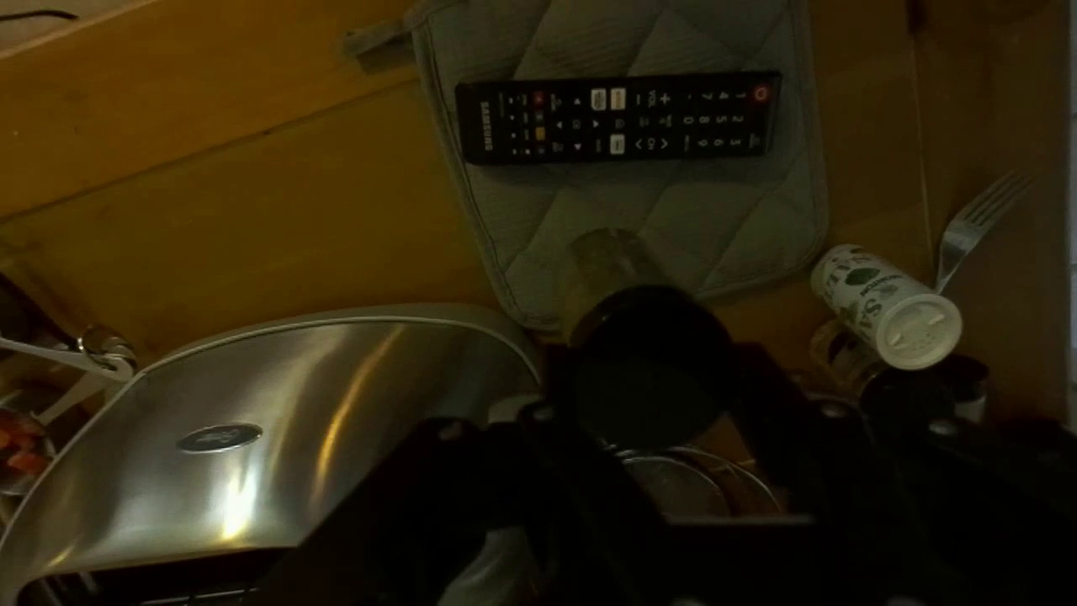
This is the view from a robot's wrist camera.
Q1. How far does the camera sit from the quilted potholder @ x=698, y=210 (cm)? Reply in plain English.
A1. About 36.9 centimeters from the camera.

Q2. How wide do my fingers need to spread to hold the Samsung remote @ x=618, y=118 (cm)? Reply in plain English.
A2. Approximately 4.2 centimeters.

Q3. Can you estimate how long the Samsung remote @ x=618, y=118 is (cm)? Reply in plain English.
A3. I'd guess 17.1 centimeters.

